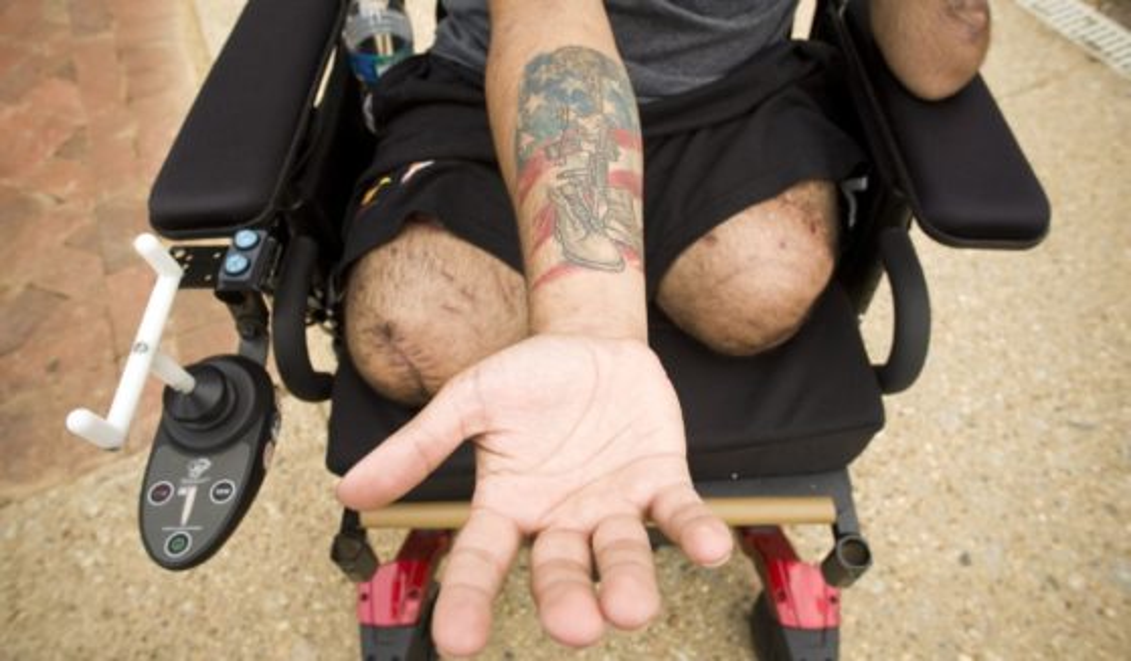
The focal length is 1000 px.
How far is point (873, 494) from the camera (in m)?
1.161
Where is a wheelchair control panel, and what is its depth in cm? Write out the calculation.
Location: (197, 405)
Edges: (181, 567), (217, 247)
Size in pixels = sqrt((217 - 181)**2 + (567 - 247)**2) = 322 px
True size ~ 24.2 cm
Depth = focal length * true size / size in pixels = 1000 * 24.2 / 322 = 75.2 cm
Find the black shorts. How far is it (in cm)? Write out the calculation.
Location: (678, 152)
Edges: (363, 176), (844, 132)
Size in pixels = sqrt((844 - 363)**2 + (176 - 132)**2) = 483 px
True size ~ 41.4 cm
Depth = focal length * true size / size in pixels = 1000 * 41.4 / 483 = 85.7 cm
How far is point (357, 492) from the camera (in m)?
0.619
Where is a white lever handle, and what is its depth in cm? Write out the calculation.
Location: (140, 356)
Edges: (108, 449), (172, 259)
Size in pixels = sqrt((172 - 108)**2 + (449 - 259)**2) = 200 px
True size ~ 14.3 cm
Depth = focal length * true size / size in pixels = 1000 * 14.3 / 200 = 71.5 cm
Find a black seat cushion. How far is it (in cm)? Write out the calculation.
Location: (715, 399)
Edges: (330, 439), (877, 391)
Size in pixels = sqrt((877 - 330)**2 + (439 - 391)**2) = 549 px
True size ~ 44.0 cm
Depth = focal length * true size / size in pixels = 1000 * 44.0 / 549 = 80.1 cm
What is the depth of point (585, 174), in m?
0.749
